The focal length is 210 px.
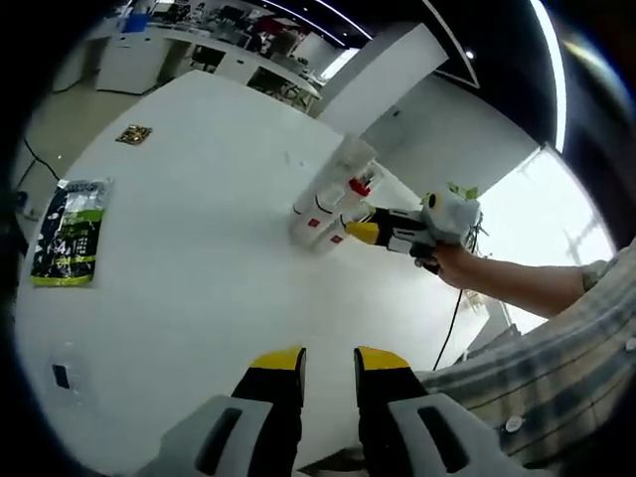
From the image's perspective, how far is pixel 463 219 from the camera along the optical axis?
245 millimetres

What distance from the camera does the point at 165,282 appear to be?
17.3cm

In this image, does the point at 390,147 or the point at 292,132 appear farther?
the point at 390,147

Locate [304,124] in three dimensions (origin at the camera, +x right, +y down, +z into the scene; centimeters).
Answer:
(-9.7, -53.8, 77.4)

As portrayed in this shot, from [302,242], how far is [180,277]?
0.680ft

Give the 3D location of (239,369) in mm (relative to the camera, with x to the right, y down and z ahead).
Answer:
(-90, 122, 179)

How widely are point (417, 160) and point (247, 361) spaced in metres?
3.02

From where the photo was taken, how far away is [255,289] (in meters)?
0.25

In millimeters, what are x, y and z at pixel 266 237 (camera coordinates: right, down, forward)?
(-92, -21, 309)

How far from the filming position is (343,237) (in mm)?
330

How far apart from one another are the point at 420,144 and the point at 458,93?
116.6 cm

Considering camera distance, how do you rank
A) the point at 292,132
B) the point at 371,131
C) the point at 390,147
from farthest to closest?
the point at 371,131 → the point at 390,147 → the point at 292,132

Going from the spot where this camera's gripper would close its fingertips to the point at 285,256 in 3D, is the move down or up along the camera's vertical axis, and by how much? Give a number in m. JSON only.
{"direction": "up", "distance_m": 0.042}

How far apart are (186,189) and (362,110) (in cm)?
272.4

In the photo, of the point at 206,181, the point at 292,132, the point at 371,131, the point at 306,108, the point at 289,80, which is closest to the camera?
the point at 206,181

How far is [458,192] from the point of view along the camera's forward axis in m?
1.01

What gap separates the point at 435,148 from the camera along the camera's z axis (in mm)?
2328

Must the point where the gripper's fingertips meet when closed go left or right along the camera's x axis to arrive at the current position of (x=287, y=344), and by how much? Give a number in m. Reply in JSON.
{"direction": "left", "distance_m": 0.045}

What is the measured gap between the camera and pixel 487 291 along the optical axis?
0.27m

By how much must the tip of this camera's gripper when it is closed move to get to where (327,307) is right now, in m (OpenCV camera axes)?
(0.003, 0.034, 0.185)

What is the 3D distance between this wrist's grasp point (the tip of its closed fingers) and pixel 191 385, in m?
0.15

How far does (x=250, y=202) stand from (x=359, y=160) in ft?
0.61

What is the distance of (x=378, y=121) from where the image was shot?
9.963ft

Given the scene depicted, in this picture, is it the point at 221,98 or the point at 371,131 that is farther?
the point at 371,131

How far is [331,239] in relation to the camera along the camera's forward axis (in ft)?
1.14

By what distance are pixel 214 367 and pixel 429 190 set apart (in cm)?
279.8

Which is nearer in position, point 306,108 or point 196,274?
point 196,274
